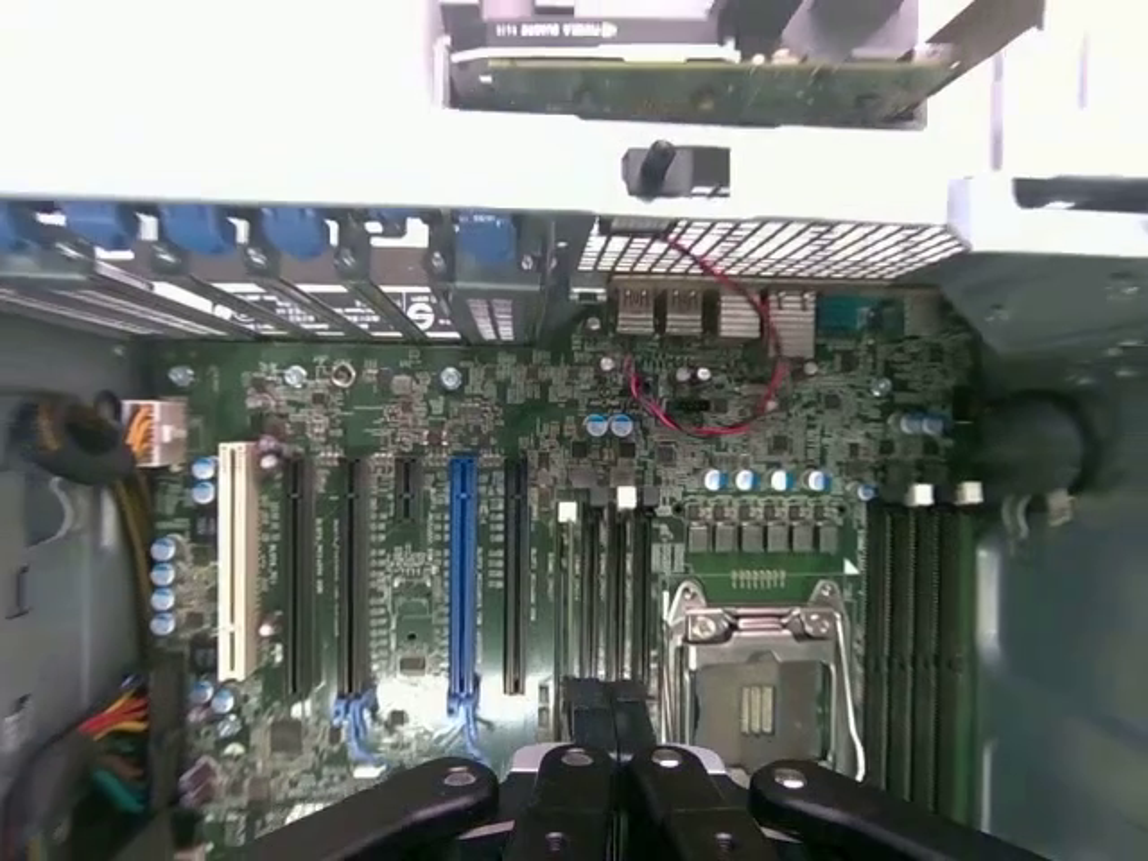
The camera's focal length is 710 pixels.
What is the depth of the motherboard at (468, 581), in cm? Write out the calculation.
Physical span: about 28.5 cm
Edges: (153, 602), (894, 553)
Span in pixels = sqrt((894 - 153)^2 + (602 - 553)^2) = 743 px
Depth = focal length * physical span / span in pixels = 710 * 28.5 / 743 = 27.2 cm
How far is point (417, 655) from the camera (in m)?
0.272
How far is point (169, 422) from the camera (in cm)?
25.1
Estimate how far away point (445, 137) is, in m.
0.122
